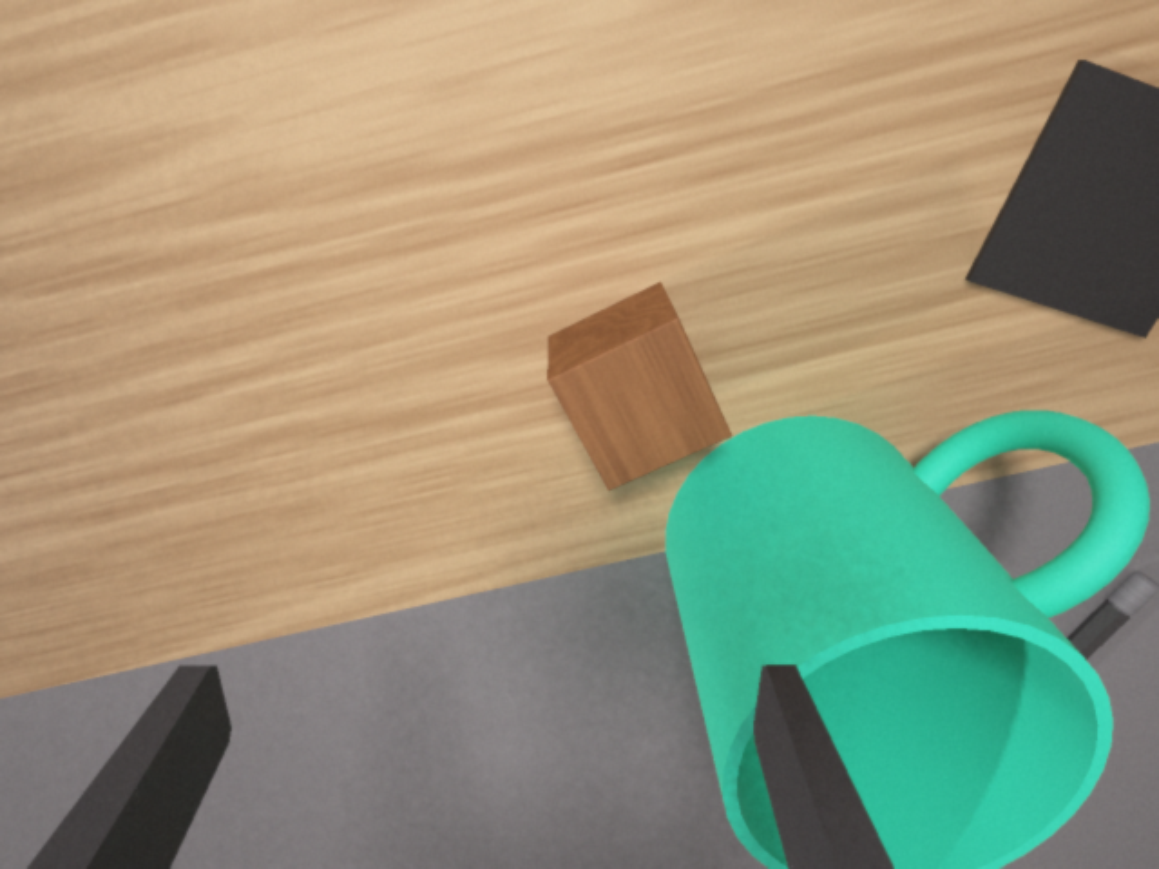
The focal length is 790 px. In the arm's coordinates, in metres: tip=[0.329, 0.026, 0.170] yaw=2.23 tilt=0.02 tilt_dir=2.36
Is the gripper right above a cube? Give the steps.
Cube: at (634, 388)
Spot straight below the gripper: (521, 386)
Error right in the picture ≈ 0.028 m
Error up in the picture ≈ 0.014 m
Picture right, in the arm's axes = (cos(yaw), sin(yaw)) = (cos(2.23), sin(2.23)) = (-0.612, 0.790)
Picture up, in the arm's axes = (-sin(yaw), cos(yaw)) = (-0.790, -0.612)
Move = error right × picture right + error up × picture up = 0.028 × (-0.612, 0.790) + 0.014 × (-0.790, -0.612) = (-0.028, 0.014) m
Target = tip + move = (0.329, 0.026) + (-0.028, 0.014) = (0.301, 0.040) m
Distance to move = √((-0.028)² + 0.014²) = 0.031 m
Lined up (within 0.02 m)? 0.031 ≥ 0.02, so no
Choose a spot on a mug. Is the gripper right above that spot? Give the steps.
Mug: at (881, 562)
Spot straight below the gripper: (521, 386)
Error right in the picture ≈ 0.077 m
Error up in the picture ≈ -0.010 m
Picture right, in the arm's axes = (cos(yaw), sin(yaw)) = (cos(2.23), sin(2.23)) = (-0.612, 0.790)
Picture up, in the arm's axes = (-sin(yaw), cos(yaw)) = (-0.790, -0.612)
Move = error right × picture right + error up × picture up = 0.077 × (-0.612, 0.790) + (-0.010) × (-0.790, -0.612) = (-0.039, 0.067) m
Target = tip + move = (0.329, 0.026) + (-0.039, 0.067) = (0.290, 0.093) m
Distance to move = √((-0.039)² + 0.067²) = 0.078 m
Lined up (within 0.02 m)? 0.078 ≥ 0.02, so no
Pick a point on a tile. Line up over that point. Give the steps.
Tile: at (1085, 207)
Spot straight below the gripper: (521, 386)
Error right in the picture ≈ 0.147 m
Error up in the picture ≈ 0.051 m
Picture right, in the arm's axes = (cos(yaw), sin(yaw)) = (cos(2.23), sin(2.23)) = (-0.612, 0.790)
Picture up, in the arm's axes = (-sin(yaw), cos(yaw)) = (-0.790, -0.612)
Move = error right × picture right + error up × picture up = 0.147 × (-0.612, 0.790) + 0.051 × (-0.790, -0.612) = (-0.130, 0.085) m
Target = tip + move = (0.329, 0.026) + (-0.130, 0.085) = (0.199, 0.111) m
Distance to move = √((-0.130)² + 0.085²) = 0.155 m
Lined up before moving (within 0.02 m)? 0.155 ≥ 0.02, so no
